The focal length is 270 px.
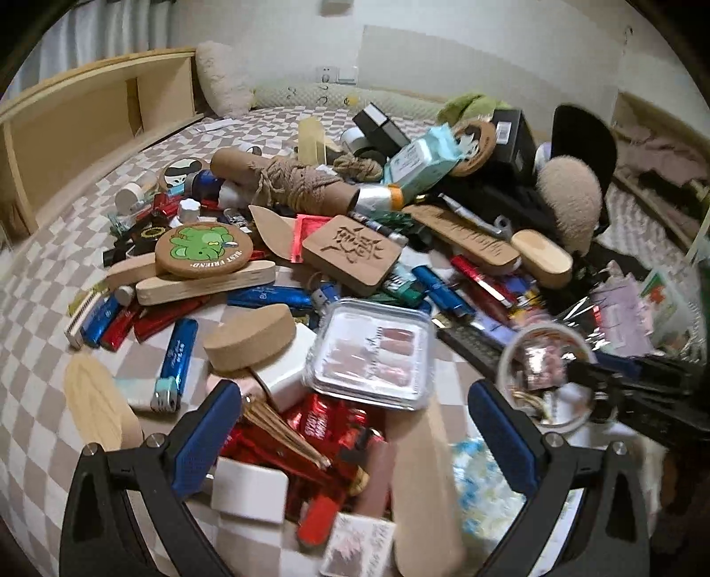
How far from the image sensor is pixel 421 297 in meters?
0.223

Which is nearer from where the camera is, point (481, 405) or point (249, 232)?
point (481, 405)

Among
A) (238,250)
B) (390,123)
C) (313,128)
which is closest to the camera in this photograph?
(238,250)

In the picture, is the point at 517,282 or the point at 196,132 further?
the point at 196,132

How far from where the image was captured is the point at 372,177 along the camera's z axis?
0.382 meters

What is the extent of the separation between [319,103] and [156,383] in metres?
1.052

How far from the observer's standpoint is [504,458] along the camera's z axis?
71mm

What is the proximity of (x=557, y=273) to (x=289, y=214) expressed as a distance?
11.33 inches

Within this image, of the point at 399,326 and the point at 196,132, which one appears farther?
the point at 196,132

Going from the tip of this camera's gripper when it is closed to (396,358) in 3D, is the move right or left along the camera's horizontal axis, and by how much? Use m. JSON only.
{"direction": "right", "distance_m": 0.027}

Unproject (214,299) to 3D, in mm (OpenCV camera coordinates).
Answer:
(-126, -4, 228)

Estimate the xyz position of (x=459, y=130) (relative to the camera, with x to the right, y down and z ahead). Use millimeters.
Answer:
(152, -249, 309)

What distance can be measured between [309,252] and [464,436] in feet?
0.610

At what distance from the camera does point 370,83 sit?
33.61 inches

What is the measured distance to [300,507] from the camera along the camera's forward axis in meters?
0.116

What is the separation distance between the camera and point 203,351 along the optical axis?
0.617ft

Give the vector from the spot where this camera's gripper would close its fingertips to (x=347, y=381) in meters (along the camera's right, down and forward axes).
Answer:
(-0.003, 0.008, 0.016)

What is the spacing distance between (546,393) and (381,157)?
39.4 centimetres

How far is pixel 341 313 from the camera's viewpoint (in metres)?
0.184

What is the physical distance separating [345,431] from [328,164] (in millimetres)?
433

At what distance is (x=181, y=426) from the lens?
0.235ft

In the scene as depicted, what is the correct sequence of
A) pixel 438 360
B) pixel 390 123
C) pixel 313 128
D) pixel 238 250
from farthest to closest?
pixel 313 128, pixel 390 123, pixel 238 250, pixel 438 360

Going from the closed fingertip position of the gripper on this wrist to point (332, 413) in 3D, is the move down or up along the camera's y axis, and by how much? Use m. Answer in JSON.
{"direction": "down", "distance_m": 0.031}

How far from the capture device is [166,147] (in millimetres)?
482

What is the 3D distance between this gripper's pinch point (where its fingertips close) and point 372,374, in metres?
0.024

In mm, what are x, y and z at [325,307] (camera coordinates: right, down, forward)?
(-19, 2, 199)

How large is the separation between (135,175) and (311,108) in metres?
0.682
